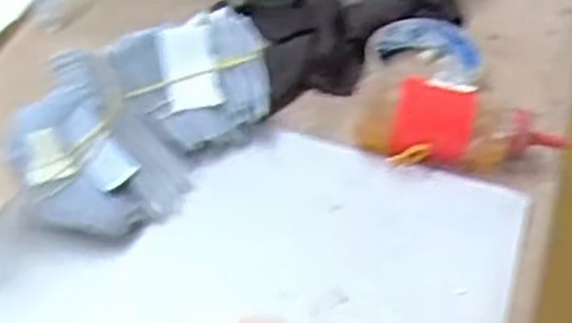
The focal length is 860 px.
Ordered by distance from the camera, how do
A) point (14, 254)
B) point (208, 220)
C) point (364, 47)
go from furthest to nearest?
point (364, 47) > point (208, 220) > point (14, 254)

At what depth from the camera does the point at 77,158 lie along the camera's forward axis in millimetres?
478

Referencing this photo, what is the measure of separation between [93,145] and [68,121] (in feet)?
0.06

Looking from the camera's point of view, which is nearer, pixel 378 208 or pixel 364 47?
pixel 378 208

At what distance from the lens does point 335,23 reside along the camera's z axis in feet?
2.04

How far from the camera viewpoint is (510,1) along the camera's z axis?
0.73m

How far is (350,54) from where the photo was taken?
632mm

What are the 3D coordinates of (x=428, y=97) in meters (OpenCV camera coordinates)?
(0.093, -0.042, 0.562)

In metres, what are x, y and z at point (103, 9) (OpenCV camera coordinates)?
(-0.139, -0.116, 0.653)

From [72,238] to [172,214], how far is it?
2.50 inches

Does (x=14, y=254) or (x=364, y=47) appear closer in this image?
(x=14, y=254)

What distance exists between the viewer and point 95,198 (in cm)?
48.6

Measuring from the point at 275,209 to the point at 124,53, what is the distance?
0.455 feet

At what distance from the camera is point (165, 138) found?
1.792 feet

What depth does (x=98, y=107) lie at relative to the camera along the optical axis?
1.645ft

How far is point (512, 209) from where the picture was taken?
1.793 ft

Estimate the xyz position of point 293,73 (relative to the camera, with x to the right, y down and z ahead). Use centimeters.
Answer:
(0.6, -6.5, 63.6)

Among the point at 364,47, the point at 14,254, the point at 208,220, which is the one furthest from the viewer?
the point at 364,47

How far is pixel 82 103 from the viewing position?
1.629ft

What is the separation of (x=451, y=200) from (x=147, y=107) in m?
0.20

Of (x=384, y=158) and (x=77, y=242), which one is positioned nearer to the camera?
(x=77, y=242)

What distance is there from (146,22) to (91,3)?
0.05 m

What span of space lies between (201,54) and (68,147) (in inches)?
4.81
